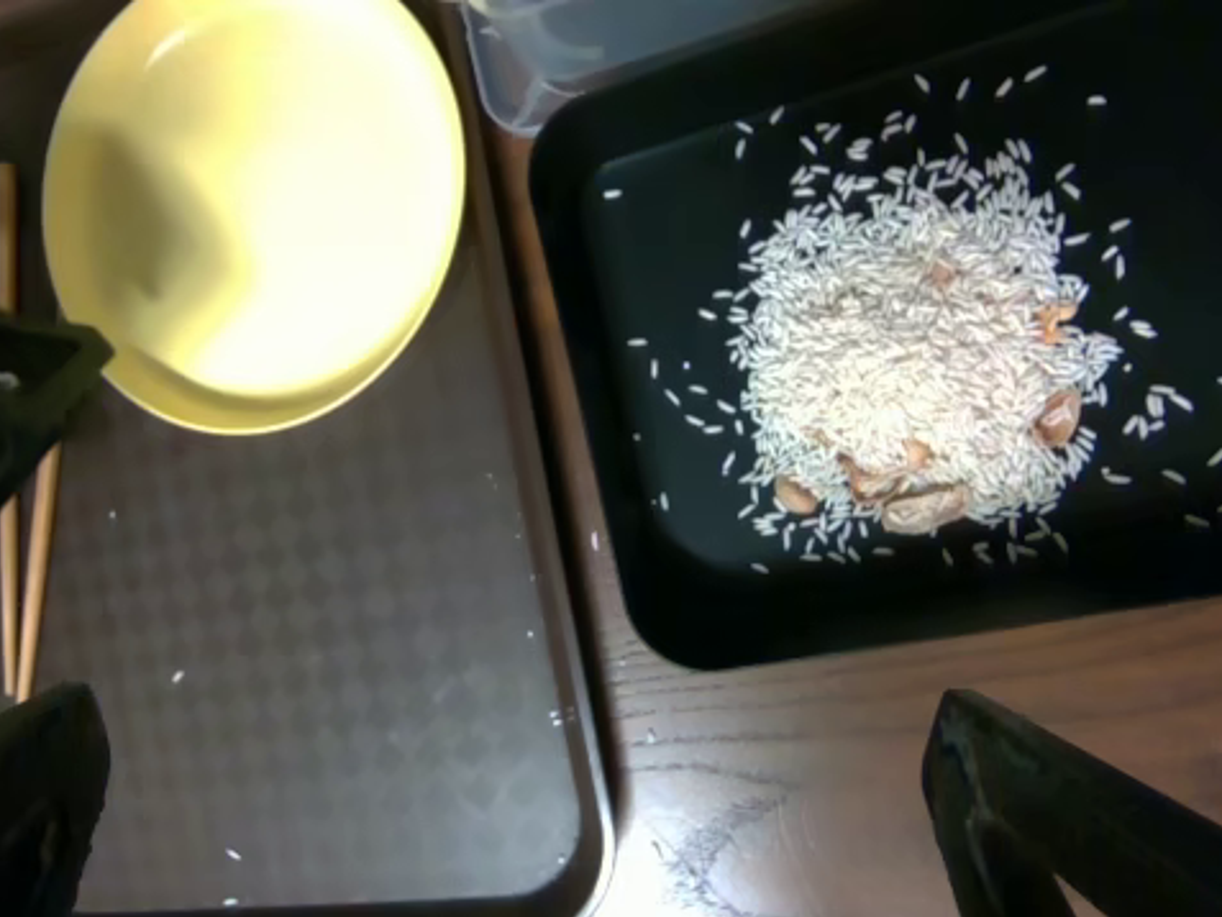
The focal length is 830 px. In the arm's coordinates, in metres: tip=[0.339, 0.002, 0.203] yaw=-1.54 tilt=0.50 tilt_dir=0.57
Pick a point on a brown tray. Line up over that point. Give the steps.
Brown tray: pixel (311, 626)
Spot straight below the gripper: (667, 552)
Gap right in the image ≈ -0.142 m
Gap up in the image ≈ -0.035 m
Image right, in the arm's axes = (cos(yaw), sin(yaw)) = (cos(-1.54), sin(-1.54)) = (0.031, -1.000)
Image up, in the arm's axes = (-sin(yaw), cos(yaw)) = (1.000, 0.031)
Move = gap right × image right + gap up × image up = -0.142 × (0.031, -1.000) + (-0.035) × (1.000, 0.031) = (-0.039, 0.141) m
New position = tip + move = (0.339, 0.002) + (-0.039, 0.141) = (0.300, 0.143) m
Length of the move = √((-0.039)² + 0.141²) = 0.146 m
Lined up to begin with (within 0.02 m)? 0.146 ≥ 0.02, so no
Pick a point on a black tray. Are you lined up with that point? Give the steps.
Black tray: pixel (1205, 152)
Spot straight below the gripper: (667, 552)
Gap right in the image ≈ 0.161 m
Gap up in the image ≈ 0.127 m
Image right, in the arm's axes = (cos(yaw), sin(yaw)) = (cos(-1.54), sin(-1.54)) = (0.031, -1.000)
Image up, in the arm's axes = (-sin(yaw), cos(yaw)) = (1.000, 0.031)
Move = gap right × image right + gap up × image up = 0.161 × (0.031, -1.000) + 0.127 × (1.000, 0.031) = (0.132, -0.157) m
New position = tip + move = (0.339, 0.002) + (0.132, -0.157) = (0.471, -0.155) m
Length of the move = √(0.132² + (-0.157)²) = 0.205 m
Lined up (within 0.02 m)? 0.205 ≥ 0.02, so no
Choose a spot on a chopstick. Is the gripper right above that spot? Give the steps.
Chopstick: pixel (3, 167)
Spot straight below the gripper: (667, 552)
Gap right in the image ≈ -0.291 m
Gap up in the image ≈ 0.163 m
Image right, in the arm's axes = (cos(yaw), sin(yaw)) = (cos(-1.54), sin(-1.54)) = (0.031, -1.000)
Image up, in the arm's axes = (-sin(yaw), cos(yaw)) = (1.000, 0.031)
Move = gap right × image right + gap up × image up = -0.291 × (0.031, -1.000) + 0.163 × (1.000, 0.031) = (0.154, 0.296) m
New position = tip + move = (0.339, 0.002) + (0.154, 0.296) = (0.493, 0.298) m
Length of the move = √(0.154² + 0.296²) = 0.334 m
Lined up (within 0.02 m)? 0.334 ≥ 0.02, so no
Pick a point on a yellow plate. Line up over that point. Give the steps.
Yellow plate: pixel (260, 162)
Spot straight below the gripper: (667, 552)
Gap right in the image ≈ -0.162 m
Gap up in the image ≈ 0.154 m
Image right, in the arm's axes = (cos(yaw), sin(yaw)) = (cos(-1.54), sin(-1.54)) = (0.031, -1.000)
Image up, in the arm's axes = (-sin(yaw), cos(yaw)) = (1.000, 0.031)
Move = gap right × image right + gap up × image up = -0.162 × (0.031, -1.000) + 0.154 × (1.000, 0.031) = (0.149, 0.167) m
New position = tip + move = (0.339, 0.002) + (0.149, 0.167) = (0.488, 0.169) m
Length of the move = √(0.149² + 0.167²) = 0.224 m
Lined up to begin with (within 0.02 m)? 0.224 ≥ 0.02, so no
